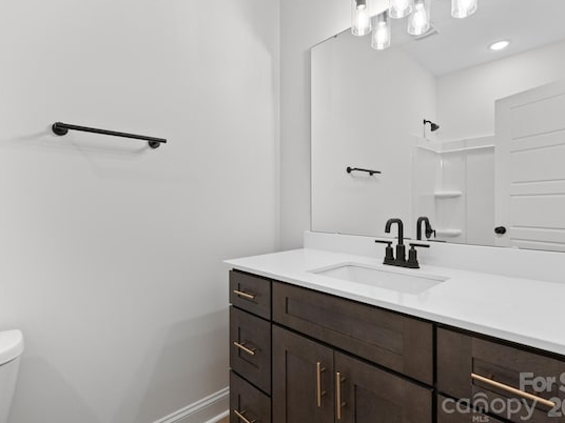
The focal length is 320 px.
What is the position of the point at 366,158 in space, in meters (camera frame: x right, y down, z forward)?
(0.43, -0.27, 1.61)

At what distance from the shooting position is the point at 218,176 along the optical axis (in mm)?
1706

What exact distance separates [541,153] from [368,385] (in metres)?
0.95

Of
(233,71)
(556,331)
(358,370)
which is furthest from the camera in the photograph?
(233,71)

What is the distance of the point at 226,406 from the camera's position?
1.74m

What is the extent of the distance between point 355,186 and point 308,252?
1.40ft

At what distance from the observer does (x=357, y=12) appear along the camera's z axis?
1.49 metres

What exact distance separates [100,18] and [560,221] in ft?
6.12

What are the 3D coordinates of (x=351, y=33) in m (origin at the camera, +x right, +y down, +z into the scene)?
(0.36, -0.91, 1.63)

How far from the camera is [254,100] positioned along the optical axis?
1869 millimetres

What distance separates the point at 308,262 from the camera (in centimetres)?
142

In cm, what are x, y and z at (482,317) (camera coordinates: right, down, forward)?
(45, 24, 71)

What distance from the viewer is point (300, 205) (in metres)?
1.90

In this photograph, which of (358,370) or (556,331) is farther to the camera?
(358,370)

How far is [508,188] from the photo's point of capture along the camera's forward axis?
1.12 meters

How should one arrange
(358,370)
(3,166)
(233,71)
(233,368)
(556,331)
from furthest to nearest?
1. (233,71)
2. (233,368)
3. (3,166)
4. (358,370)
5. (556,331)

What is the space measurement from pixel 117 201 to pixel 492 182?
4.88 feet

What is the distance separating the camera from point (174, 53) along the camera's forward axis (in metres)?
1.53

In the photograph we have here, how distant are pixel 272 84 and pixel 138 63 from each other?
80 cm

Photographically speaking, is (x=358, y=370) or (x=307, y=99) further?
(x=307, y=99)

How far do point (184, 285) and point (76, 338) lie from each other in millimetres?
471

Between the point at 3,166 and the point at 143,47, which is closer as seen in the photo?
the point at 3,166

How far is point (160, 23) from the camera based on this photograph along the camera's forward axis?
1.49 meters
